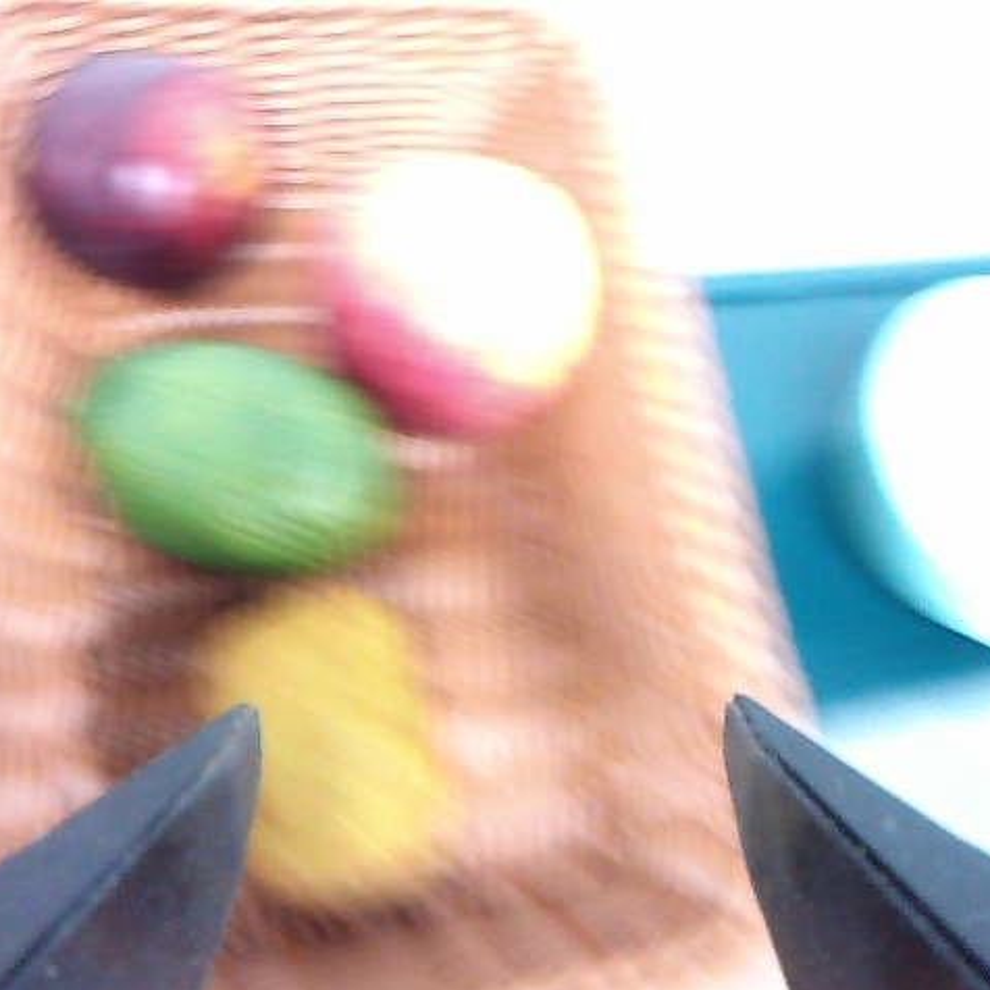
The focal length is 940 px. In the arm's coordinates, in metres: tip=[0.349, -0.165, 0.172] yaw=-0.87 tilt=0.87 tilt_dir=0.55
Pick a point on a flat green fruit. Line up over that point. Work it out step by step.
Flat green fruit: pixel (242, 456)
Where the gripper would land: (425, 846)
Offset right in the picture: about -0.048 m
Offset up in the picture: about 0.084 m
Picture right, in the arm's axes = (cos(yaw), sin(yaw)) = (cos(-0.87), sin(-0.87)) = (0.645, -0.764)
Picture up, in the arm's axes = (-sin(yaw), cos(yaw)) = (0.764, 0.645)
Move = offset right * picture right + offset up * picture up = -0.048 * (0.645, -0.764) + 0.084 * (0.764, 0.645) = (0.033, 0.091) m
Target = tip + move = (0.349, -0.165) + (0.033, 0.091) = (0.382, -0.074) m
Distance to move = sqrt(0.033^2 + 0.091^2) = 0.097 m
Lined up before the move (within 0.02 m)? 0.097 >= 0.02, so no
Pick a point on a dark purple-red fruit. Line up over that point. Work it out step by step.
Dark purple-red fruit: pixel (138, 169)
Where the gripper would land: (425, 846)
Offset right in the picture: about -0.081 m
Offset up in the picture: about 0.156 m
Picture right, in the arm's axes = (cos(yaw), sin(yaw)) = (cos(-0.87), sin(-0.87)) = (0.645, -0.764)
Picture up, in the arm's axes = (-sin(yaw), cos(yaw)) = (0.764, 0.645)
Move = offset right * picture right + offset up * picture up = -0.081 * (0.645, -0.764) + 0.156 * (0.764, 0.645) = (0.067, 0.163) m
Target = tip + move = (0.349, -0.165) + (0.067, 0.163) = (0.416, -0.002) m
Distance to move = sqrt(0.067^2 + 0.163^2) = 0.176 m
Lined up before the move (within 0.02 m)? 0.176 >= 0.02, so no
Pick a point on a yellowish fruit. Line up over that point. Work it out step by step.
Yellowish fruit: pixel (325, 758)
Where the gripper would land: (425, 846)
Offset right in the picture: about -0.024 m
Offset up in the picture: about 0.016 m
Picture right, in the arm's axes = (cos(yaw), sin(yaw)) = (cos(-0.87), sin(-0.87)) = (0.645, -0.764)
Picture up, in the arm's axes = (-sin(yaw), cos(yaw)) = (0.764, 0.645)
Move = offset right * picture right + offset up * picture up = -0.024 * (0.645, -0.764) + 0.016 * (0.764, 0.645) = (-0.003, 0.029) m
Target = tip + move = (0.349, -0.165) + (-0.003, 0.029) = (0.346, -0.136) m
Distance to move = sqrt((-0.003)^2 + 0.029^2) = 0.029 m
Lined up before the move (within 0.02 m)? 0.029 >= 0.02, so no
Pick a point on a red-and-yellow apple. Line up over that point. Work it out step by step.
Red-and-yellow apple: pixel (471, 290)
Where the gripper would land: (425, 846)
Offset right in the picture: about 0.003 m
Offset up in the picture: about 0.124 m
Picture right, in the arm's axes = (cos(yaw), sin(yaw)) = (cos(-0.87), sin(-0.87)) = (0.645, -0.764)
Picture up, in the arm's axes = (-sin(yaw), cos(yaw)) = (0.764, 0.645)
Move = offset right * picture right + offset up * picture up = 0.003 * (0.645, -0.764) + 0.124 * (0.764, 0.645) = (0.097, 0.078) m
Target = tip + move = (0.349, -0.165) + (0.097, 0.078) = (0.446, -0.087) m
Distance to move = sqrt(0.097^2 + 0.078^2) = 0.124 m
Lined up before the move (within 0.02 m)? 0.124 >= 0.02, so no
